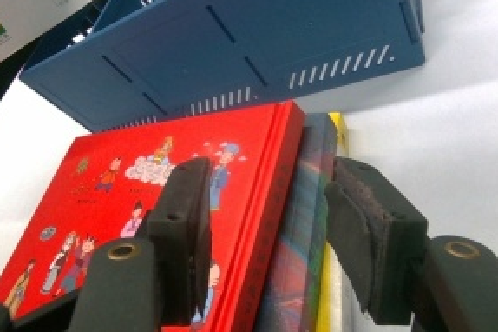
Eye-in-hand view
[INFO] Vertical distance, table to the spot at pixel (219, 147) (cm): 5
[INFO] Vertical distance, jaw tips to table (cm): 7
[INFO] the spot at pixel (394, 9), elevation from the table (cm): 4
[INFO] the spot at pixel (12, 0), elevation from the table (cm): 12
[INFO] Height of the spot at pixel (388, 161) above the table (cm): 0
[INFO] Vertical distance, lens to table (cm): 15
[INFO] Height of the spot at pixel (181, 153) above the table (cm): 5
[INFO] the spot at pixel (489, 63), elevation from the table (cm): 0
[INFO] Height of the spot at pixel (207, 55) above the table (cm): 5
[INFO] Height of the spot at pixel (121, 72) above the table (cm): 6
